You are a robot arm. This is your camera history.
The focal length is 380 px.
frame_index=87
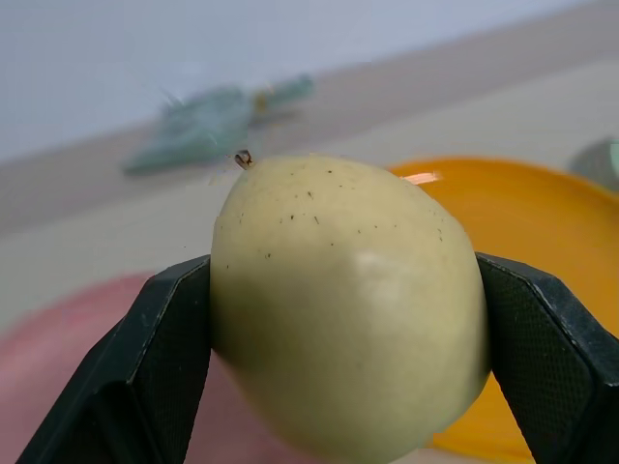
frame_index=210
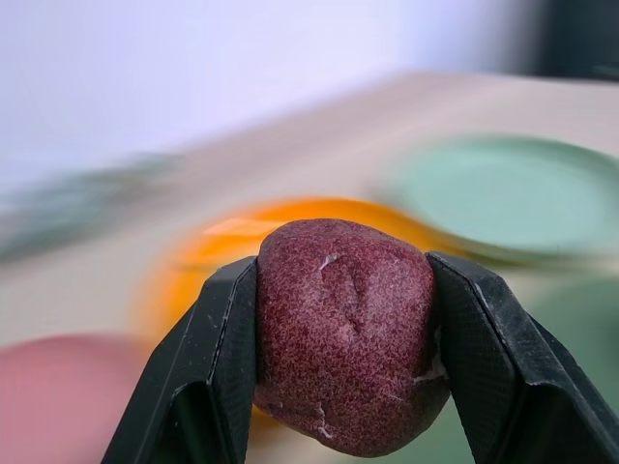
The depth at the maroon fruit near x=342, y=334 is 3.1 in.
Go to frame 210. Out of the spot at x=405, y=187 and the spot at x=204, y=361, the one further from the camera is the spot at x=405, y=187.
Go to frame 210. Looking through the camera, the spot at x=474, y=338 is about 2.8 in away.
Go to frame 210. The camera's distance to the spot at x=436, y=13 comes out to 32.5 in.
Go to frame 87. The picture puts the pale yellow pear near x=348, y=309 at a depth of 2.8 in.
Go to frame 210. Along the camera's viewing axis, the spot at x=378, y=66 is 30.5 in out.
